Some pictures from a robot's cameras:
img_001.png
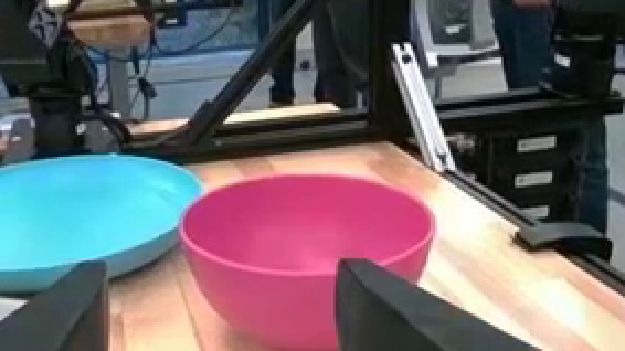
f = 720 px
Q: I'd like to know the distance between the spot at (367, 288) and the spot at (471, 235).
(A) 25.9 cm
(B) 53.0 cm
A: (B) 53.0 cm
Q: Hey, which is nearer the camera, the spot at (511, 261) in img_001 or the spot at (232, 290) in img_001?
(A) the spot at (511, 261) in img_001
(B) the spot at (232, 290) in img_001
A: (B) the spot at (232, 290) in img_001
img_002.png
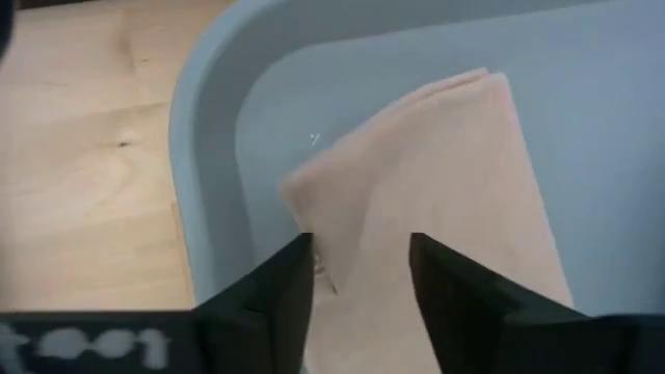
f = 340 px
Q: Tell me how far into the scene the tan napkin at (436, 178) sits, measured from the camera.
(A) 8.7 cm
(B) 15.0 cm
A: (B) 15.0 cm
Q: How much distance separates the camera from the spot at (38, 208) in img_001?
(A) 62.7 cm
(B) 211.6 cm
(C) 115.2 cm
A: (A) 62.7 cm
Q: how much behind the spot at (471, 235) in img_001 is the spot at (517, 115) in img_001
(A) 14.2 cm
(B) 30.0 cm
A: (B) 30.0 cm
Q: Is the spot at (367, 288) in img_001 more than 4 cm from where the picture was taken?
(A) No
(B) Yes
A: (B) Yes
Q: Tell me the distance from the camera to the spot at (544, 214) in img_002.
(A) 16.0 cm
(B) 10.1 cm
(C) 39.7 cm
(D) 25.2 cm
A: (A) 16.0 cm
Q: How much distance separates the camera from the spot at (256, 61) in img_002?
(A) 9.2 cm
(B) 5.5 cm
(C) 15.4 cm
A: (C) 15.4 cm
